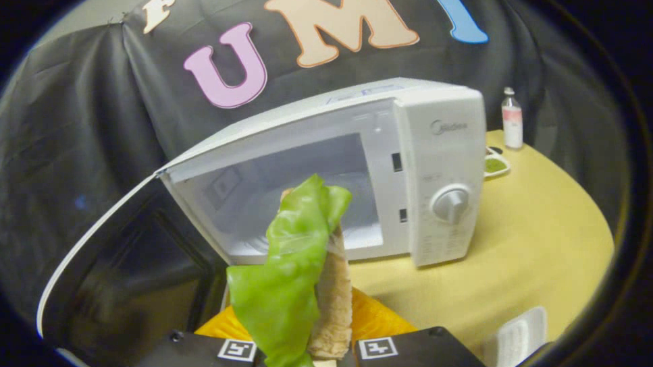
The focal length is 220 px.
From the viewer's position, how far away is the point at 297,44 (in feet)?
1.59

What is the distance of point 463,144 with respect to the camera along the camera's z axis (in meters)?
0.18

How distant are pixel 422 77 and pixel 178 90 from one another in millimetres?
788

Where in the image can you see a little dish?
(495, 165)

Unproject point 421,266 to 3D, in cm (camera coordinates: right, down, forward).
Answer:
(15.0, 14.2, 28.6)

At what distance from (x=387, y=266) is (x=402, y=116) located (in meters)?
0.25

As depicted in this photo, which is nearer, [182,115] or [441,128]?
[441,128]

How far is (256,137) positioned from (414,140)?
6.04 inches

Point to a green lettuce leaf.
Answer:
(281, 283)

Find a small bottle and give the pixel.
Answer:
(511, 121)

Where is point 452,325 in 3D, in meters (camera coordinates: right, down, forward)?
(0.173, 0.202, 0.179)

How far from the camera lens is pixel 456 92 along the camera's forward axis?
0.16 metres

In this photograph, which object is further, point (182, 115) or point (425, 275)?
point (182, 115)

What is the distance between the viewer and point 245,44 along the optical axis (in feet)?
1.59

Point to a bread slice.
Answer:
(334, 309)

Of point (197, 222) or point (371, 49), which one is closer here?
point (197, 222)

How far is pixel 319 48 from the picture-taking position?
1.611 feet

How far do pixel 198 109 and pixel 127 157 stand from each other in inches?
16.69

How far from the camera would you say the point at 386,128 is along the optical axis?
0.677 feet

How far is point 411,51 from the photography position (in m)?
0.47

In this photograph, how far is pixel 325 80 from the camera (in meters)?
0.55
